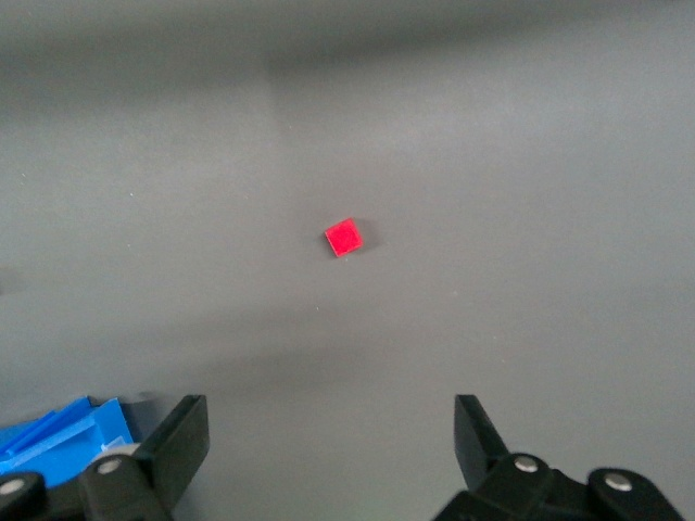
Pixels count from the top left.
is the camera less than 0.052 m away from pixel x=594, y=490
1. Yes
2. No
2
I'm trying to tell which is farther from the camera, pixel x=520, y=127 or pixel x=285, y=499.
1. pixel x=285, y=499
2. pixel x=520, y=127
1
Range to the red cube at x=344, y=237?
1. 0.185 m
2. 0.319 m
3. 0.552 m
3
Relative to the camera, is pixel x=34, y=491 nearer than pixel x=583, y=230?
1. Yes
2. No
1
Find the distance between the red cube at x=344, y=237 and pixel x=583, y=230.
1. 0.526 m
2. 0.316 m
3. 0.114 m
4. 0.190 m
2
